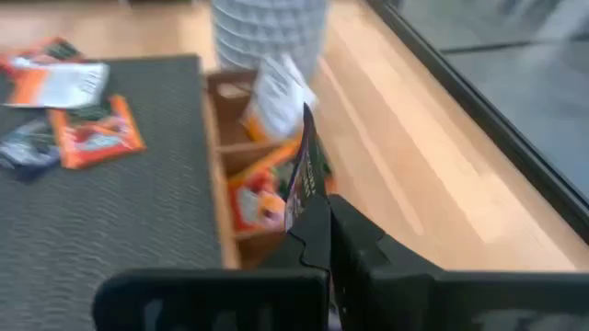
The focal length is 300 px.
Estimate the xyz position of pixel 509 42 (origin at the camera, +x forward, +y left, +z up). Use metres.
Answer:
(2.173, -1.588, 0.902)

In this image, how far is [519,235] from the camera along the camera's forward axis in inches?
10.71

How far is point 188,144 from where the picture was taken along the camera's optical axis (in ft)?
0.986

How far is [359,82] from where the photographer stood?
1.311 ft

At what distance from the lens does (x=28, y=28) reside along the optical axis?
1.266 ft

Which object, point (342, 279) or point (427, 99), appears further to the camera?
point (427, 99)

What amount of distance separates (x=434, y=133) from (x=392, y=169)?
8.7 centimetres

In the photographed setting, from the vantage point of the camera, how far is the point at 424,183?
0.303m

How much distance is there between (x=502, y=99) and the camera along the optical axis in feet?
5.752

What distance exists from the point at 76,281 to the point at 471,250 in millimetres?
309

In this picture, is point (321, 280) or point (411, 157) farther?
point (411, 157)

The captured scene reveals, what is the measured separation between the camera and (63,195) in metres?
0.249

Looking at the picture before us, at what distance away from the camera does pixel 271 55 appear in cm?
31.6

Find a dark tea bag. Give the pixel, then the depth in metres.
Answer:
(305,175), 0.120 metres

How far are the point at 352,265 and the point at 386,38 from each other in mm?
493

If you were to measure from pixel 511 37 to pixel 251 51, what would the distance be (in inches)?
104.70

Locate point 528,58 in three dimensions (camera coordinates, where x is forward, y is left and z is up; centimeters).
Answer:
(209.4, -166.7, 75.9)
